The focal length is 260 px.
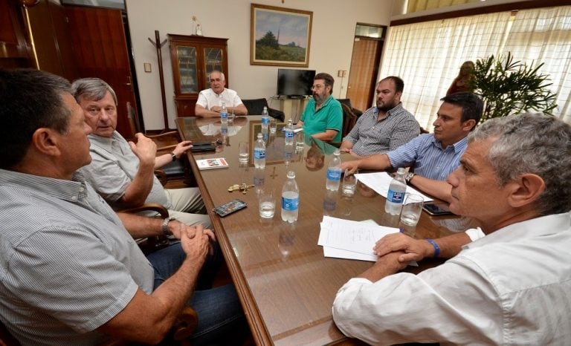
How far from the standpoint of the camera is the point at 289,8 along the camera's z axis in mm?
4855

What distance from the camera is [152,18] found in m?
4.23

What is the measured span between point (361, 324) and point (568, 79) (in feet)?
14.8

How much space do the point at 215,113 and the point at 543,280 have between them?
10.4ft

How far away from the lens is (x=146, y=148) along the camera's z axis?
1341 millimetres

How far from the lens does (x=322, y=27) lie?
5.27 metres

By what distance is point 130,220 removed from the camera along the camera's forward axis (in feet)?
4.23

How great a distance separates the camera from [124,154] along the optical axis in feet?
5.21

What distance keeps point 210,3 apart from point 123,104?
2.22 m

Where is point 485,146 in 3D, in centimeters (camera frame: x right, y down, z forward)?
(55, -7, 72)

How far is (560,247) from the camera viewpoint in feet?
1.73

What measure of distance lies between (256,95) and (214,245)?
4.38 m

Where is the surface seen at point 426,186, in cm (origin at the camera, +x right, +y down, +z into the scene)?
(75, 7, 140)

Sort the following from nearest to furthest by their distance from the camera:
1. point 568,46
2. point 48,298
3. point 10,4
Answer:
point 48,298
point 10,4
point 568,46

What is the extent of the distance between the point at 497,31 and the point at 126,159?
503 cm

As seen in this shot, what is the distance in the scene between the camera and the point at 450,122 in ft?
5.30

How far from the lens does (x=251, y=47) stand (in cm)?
489

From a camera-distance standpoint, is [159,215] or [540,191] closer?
[540,191]

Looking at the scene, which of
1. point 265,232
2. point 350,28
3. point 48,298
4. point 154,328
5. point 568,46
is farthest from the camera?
point 350,28

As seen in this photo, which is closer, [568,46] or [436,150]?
[436,150]

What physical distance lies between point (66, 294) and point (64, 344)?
25 cm

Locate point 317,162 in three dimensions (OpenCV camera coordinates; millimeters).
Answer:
(219, -70, 1822)

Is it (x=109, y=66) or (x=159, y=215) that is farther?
(x=109, y=66)
